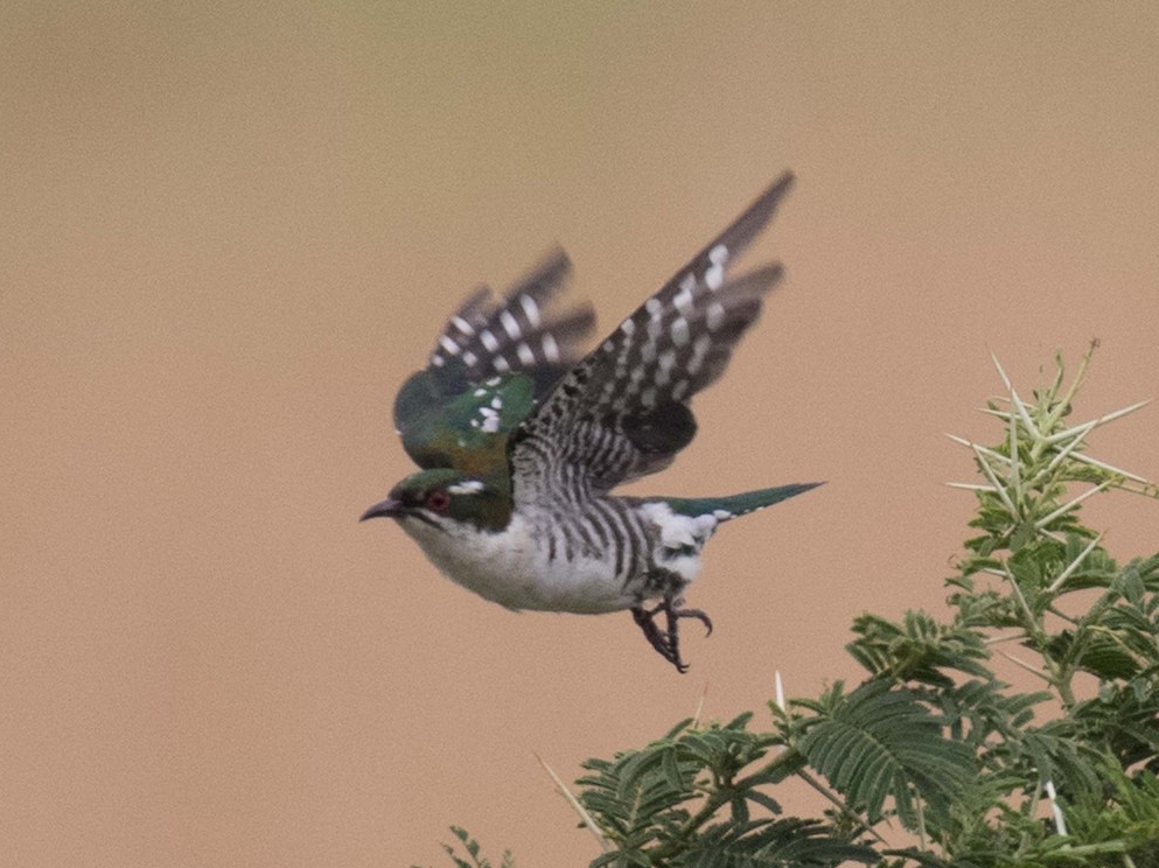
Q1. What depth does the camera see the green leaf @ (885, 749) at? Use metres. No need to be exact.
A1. It's roughly 0.83 meters from the lens.

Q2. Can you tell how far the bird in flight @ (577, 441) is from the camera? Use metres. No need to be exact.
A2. Somewhere near 1.17 meters.

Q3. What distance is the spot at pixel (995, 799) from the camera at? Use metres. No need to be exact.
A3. I'd estimate 0.84 meters.

